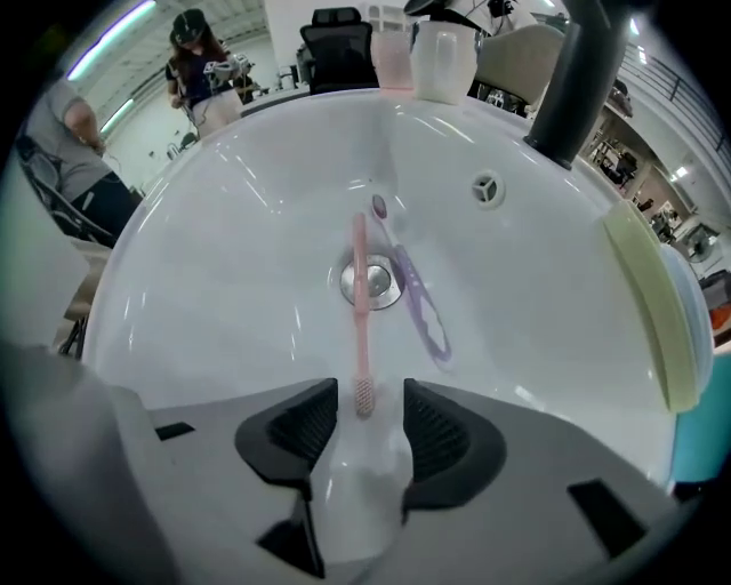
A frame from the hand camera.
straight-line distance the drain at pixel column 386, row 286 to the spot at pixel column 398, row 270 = 0.020 m
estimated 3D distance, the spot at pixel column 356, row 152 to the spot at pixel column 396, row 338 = 0.227 m
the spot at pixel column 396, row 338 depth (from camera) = 0.151 m
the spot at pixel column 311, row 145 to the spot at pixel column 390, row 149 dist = 0.096 m
